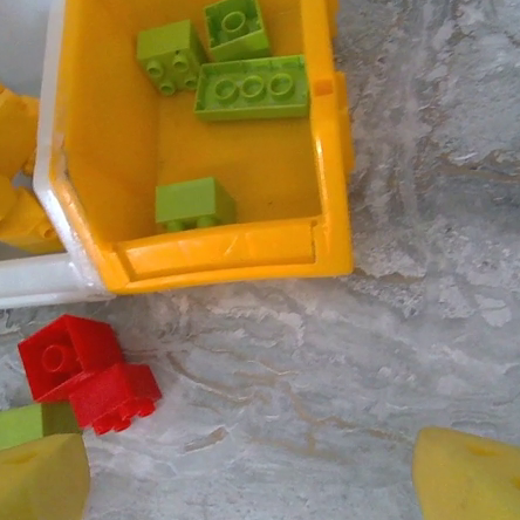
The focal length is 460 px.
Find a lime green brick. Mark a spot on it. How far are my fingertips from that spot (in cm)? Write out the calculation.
Where the fingertips would meet: at (250, 453), depth ≈ 9.3 cm
Lime green brick: at (237, 33), depth ≈ 25.0 cm
Forward = object depth − fingertip depth = 25.0 − 9.3 = 15.7 cm
Right of the fingertips ≈ -0.6 cm
Down from the fingertips ≈ -17.1 cm
Distance = √(forward² + right² + down²) = √(15.7² + (-0.6)² + (-17.1)²) = 23.2 cm
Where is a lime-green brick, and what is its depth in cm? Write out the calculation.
Location: (200, 203)
Opposite edges: (155, 210), (232, 198)
Size in pixels = √((232 − 155)² + (210 − 198)²) = 78 px
Physical size ≈ 4.0 cm
Distance = focal length × physical size ÷ size in pixels = 460 × 4.0 ÷ 78 = 23.6 cm
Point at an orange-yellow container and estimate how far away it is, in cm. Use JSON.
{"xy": [117, 139], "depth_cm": 23.0}
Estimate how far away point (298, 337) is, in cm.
22.7
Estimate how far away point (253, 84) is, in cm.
25.3
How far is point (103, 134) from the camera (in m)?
0.219
